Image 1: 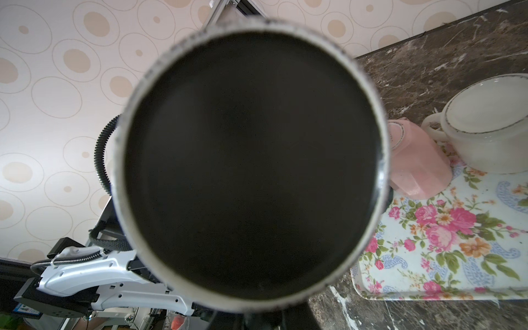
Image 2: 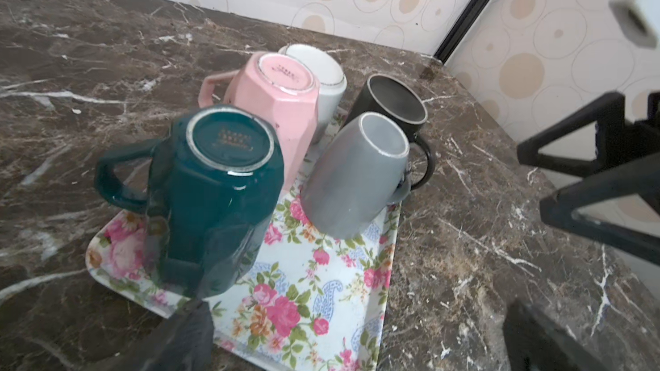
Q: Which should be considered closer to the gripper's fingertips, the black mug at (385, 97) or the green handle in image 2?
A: The green handle.
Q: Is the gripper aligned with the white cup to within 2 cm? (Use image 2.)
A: No.
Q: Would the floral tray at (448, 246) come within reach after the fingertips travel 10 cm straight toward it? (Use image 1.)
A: No.
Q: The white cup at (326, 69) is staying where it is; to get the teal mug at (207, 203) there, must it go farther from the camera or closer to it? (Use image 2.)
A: Farther.
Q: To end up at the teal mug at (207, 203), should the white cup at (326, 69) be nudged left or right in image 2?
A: Left.
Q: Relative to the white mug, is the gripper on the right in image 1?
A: No.
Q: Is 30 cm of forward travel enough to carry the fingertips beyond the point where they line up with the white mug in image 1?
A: Yes.
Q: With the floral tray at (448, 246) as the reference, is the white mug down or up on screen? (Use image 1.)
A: Up.
